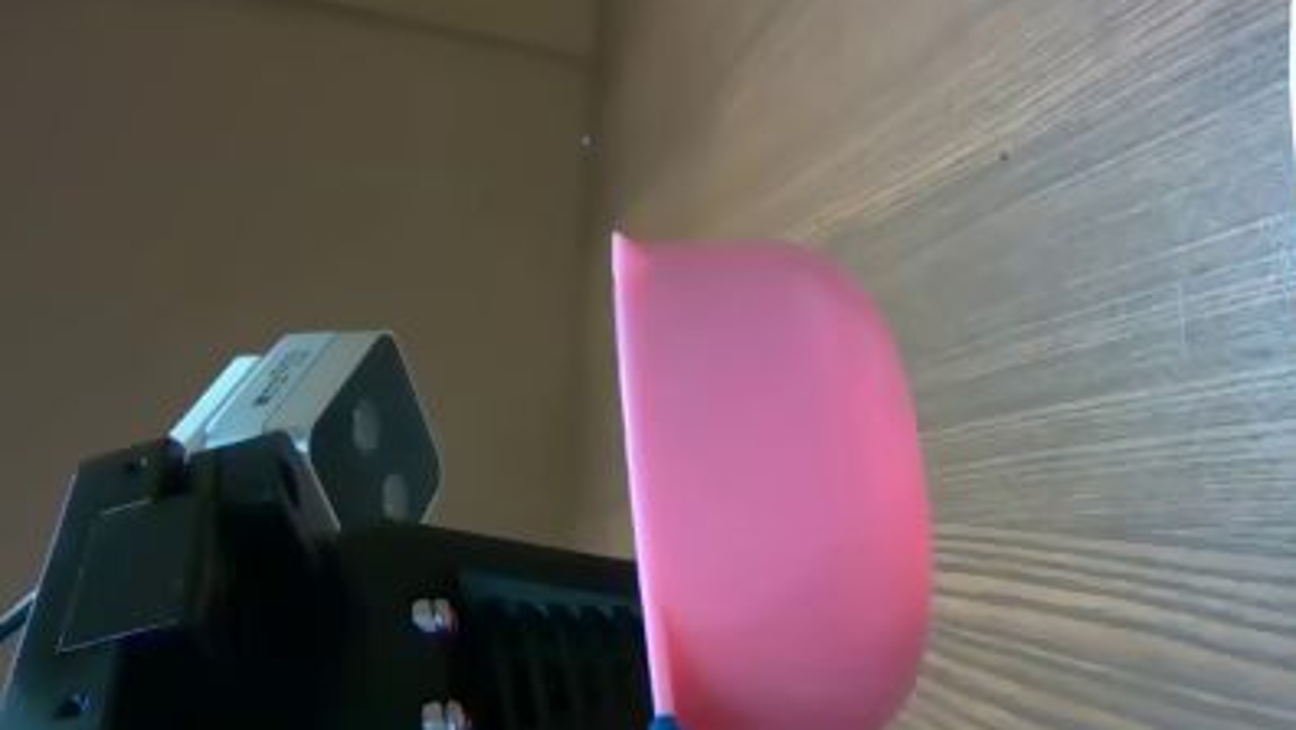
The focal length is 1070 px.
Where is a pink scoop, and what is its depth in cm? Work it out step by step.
Pixel: (777, 473)
Edges: (636, 515), (923, 487)
Span in pixels = sqrt((923 - 636)^2 + (515 - 487)^2) = 288 px
Actual span: about 3.1 cm
Depth = focal length * actual span / span in pixels = 1070 * 3.1 / 288 = 11.5 cm
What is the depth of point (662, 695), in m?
0.109
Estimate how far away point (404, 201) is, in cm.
83.2
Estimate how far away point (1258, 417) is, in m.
0.238
